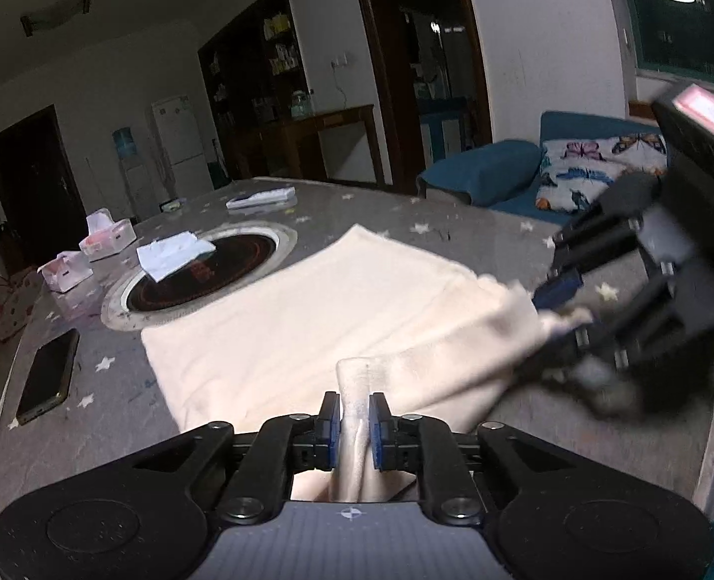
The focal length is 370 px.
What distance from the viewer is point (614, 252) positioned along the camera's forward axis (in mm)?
189

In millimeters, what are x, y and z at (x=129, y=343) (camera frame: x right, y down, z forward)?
(-251, 56, 352)

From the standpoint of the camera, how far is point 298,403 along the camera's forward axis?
22.5 cm

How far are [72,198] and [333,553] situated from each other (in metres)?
5.087

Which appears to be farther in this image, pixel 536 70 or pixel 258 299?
pixel 536 70

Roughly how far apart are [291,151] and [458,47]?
255.7 cm

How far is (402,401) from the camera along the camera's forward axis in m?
0.170

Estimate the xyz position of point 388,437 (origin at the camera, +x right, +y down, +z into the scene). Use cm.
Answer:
(0.9, 4.4, 10.4)

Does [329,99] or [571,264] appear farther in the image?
[329,99]

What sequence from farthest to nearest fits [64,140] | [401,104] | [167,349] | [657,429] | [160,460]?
[64,140] → [401,104] → [167,349] → [657,429] → [160,460]

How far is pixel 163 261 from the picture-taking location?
561mm

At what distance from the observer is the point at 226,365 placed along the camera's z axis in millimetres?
279

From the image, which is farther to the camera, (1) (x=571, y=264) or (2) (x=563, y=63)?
(2) (x=563, y=63)

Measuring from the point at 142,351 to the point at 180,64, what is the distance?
5.148 meters

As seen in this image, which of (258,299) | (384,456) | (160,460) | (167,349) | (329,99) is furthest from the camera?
(329,99)

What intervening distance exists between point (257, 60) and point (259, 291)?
401.0cm

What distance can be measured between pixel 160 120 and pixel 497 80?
377.2cm

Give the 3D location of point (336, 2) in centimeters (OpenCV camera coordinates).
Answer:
(-14.2, -215.3, 215.0)

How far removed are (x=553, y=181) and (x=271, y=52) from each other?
310.6cm

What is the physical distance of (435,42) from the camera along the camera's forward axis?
10.866 ft

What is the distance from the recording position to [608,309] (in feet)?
0.856

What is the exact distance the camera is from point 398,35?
2.211 m

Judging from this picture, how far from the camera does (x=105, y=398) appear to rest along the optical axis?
0.273 m
